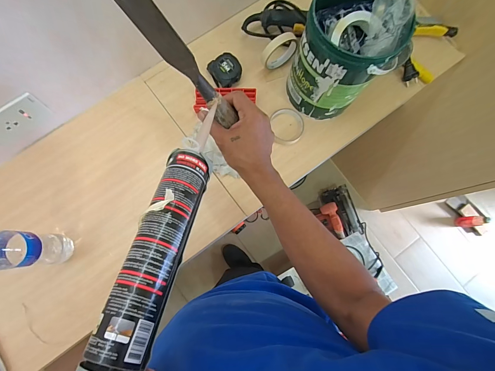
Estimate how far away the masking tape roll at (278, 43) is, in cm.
62.8
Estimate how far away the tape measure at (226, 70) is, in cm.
63.6
